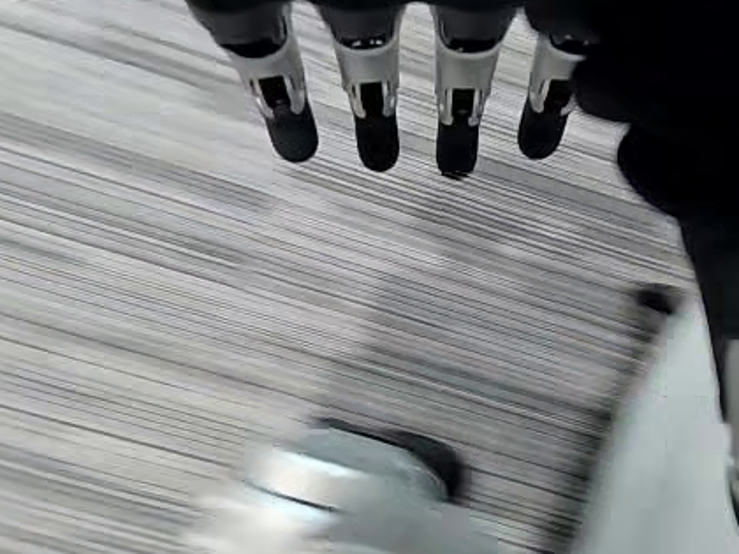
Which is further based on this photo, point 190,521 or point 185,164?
point 185,164

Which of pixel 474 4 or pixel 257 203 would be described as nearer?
pixel 474 4

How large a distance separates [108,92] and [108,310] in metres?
0.256

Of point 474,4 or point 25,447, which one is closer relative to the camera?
point 474,4

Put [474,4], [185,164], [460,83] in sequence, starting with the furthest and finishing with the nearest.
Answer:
[185,164]
[460,83]
[474,4]

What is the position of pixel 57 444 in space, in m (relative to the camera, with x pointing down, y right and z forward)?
(0.176, -0.321, 0.628)

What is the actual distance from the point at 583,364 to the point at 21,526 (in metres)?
0.622

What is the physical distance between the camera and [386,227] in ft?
2.155

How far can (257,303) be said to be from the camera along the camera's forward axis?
2.120 ft

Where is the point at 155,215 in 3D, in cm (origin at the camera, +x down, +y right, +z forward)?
(-6.9, -23.7, 66.7)

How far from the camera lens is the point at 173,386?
634 mm

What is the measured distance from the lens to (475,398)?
0.620 m

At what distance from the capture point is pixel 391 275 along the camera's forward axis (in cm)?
64.7

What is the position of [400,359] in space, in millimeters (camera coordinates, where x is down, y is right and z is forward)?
(96, 36, 630)

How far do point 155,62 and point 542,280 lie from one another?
52.8 centimetres

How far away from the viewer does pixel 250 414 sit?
0.626 meters

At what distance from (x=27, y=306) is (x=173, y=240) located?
0.535 feet

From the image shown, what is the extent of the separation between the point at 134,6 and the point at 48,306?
0.369 metres

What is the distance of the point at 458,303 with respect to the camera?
2.095 feet

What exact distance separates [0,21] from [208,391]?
0.499 metres

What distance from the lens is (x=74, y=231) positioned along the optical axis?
26.24 inches

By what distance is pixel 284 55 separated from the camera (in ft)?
0.440

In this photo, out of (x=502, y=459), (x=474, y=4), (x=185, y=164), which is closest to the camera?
(x=474, y=4)
